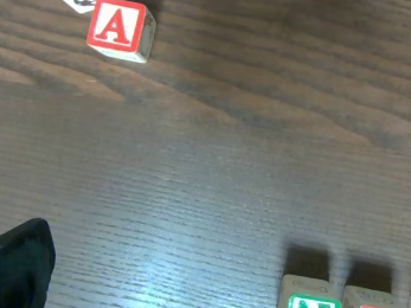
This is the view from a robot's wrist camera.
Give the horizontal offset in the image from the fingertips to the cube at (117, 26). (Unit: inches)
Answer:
left: 2.7in
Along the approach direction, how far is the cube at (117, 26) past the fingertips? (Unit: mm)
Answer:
149mm
